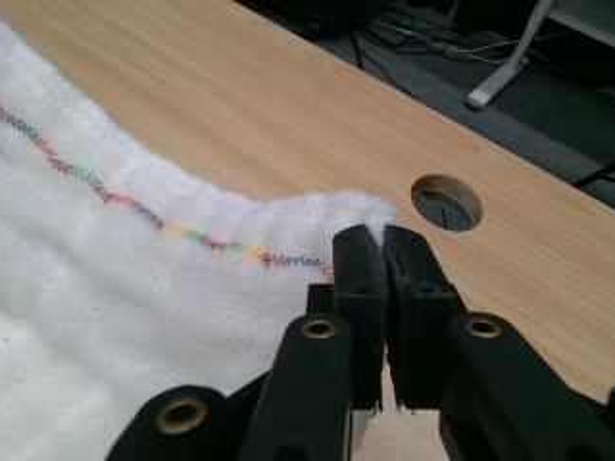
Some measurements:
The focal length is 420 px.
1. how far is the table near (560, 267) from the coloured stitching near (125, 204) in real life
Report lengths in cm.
roughly 24.5 centimetres
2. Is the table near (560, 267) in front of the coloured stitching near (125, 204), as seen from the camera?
nope
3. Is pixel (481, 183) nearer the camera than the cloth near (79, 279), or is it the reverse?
the cloth near (79, 279)
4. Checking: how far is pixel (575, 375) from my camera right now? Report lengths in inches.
roughly 8.1 inches
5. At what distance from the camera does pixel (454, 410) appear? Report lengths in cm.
roughly 6.8 centimetres
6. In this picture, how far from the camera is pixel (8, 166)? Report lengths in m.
roughly 0.187 metres
